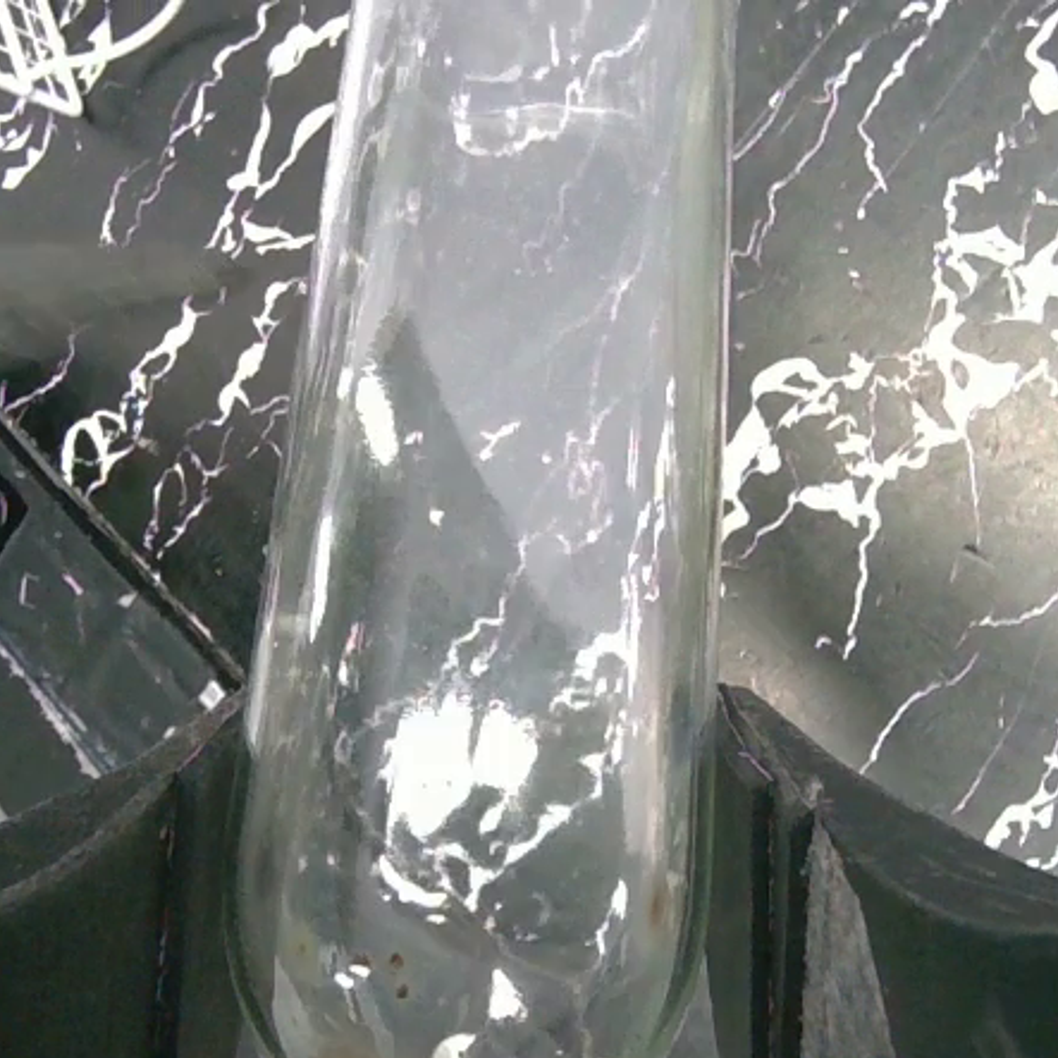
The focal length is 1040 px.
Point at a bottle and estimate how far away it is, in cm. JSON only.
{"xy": [474, 834], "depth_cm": 10.8}
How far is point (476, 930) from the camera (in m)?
0.11
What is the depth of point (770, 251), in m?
0.32
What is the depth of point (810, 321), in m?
0.31
